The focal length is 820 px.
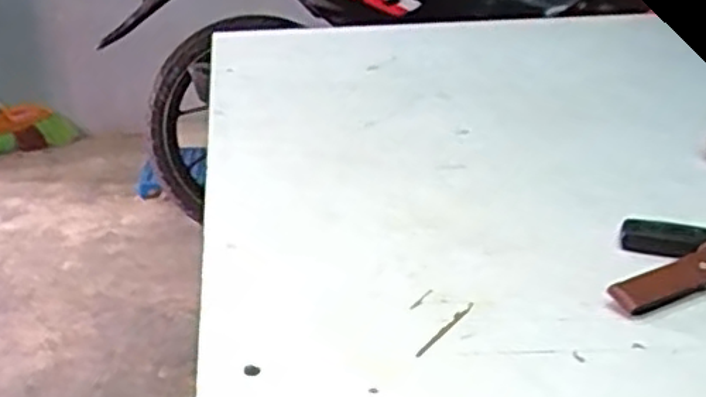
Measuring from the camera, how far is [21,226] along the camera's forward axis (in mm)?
2275

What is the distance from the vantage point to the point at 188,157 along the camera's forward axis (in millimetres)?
2401

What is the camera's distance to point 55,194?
246.6cm

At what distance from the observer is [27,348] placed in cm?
167.5

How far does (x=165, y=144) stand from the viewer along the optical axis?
2.160 metres

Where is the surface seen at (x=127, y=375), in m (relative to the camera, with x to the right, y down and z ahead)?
(-0.432, 0.338, 1.543)

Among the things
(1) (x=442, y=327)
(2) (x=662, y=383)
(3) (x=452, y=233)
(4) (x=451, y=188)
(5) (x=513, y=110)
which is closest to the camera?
(2) (x=662, y=383)

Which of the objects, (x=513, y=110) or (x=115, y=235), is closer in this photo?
(x=513, y=110)

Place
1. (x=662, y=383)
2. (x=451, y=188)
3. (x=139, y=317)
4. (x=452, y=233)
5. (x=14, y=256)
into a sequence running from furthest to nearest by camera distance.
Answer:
(x=14, y=256) → (x=139, y=317) → (x=451, y=188) → (x=452, y=233) → (x=662, y=383)

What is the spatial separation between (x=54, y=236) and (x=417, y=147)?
5.875 ft

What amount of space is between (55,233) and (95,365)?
2.464 ft

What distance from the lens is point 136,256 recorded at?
204.7cm

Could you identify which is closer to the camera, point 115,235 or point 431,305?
point 431,305

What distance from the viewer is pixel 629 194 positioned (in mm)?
595

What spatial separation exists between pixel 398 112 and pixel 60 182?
81.91 inches

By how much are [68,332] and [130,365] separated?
0.227m

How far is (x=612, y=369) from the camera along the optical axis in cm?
39.4

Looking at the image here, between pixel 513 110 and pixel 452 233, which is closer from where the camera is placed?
pixel 452 233

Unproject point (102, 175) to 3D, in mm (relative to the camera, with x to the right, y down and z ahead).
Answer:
(-790, -72, 2565)

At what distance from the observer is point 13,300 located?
6.120 ft

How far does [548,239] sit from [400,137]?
0.683 ft

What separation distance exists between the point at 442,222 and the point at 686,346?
7.09 inches

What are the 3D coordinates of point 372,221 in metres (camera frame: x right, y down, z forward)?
(0.013, 0.015, 0.551)
